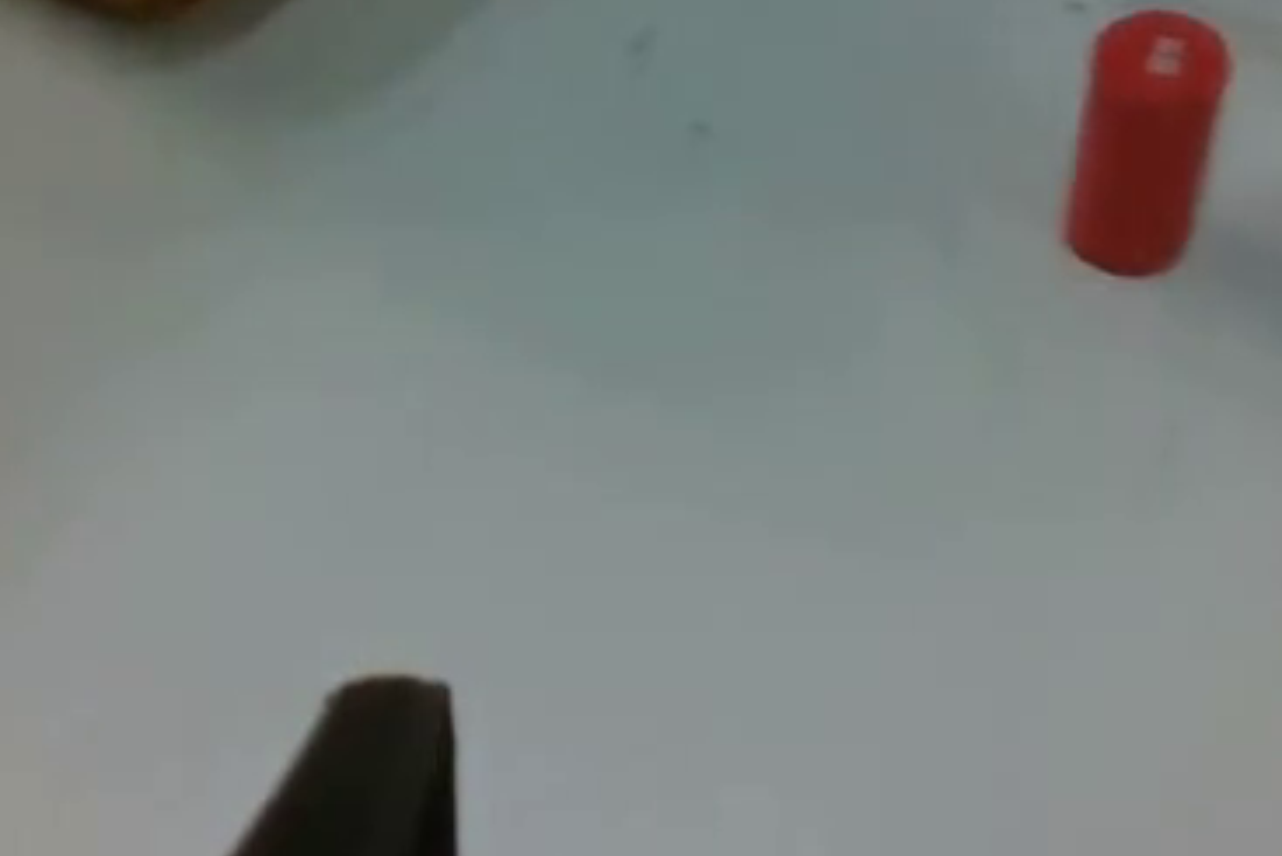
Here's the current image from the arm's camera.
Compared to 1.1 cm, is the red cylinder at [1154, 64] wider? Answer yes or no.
Yes
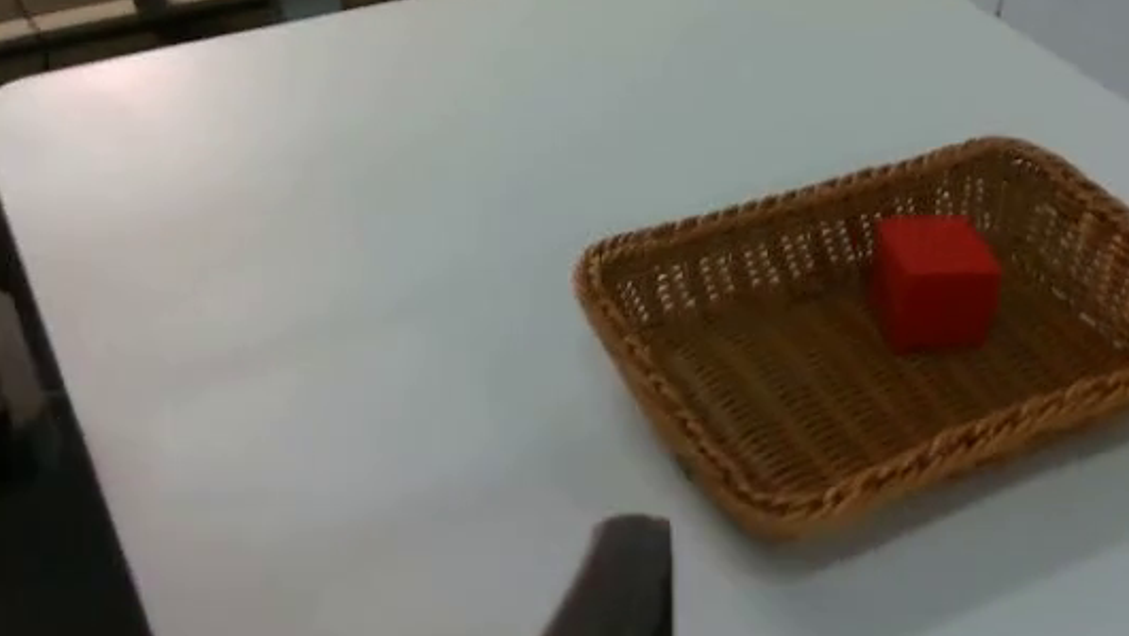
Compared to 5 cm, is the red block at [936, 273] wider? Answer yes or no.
Yes
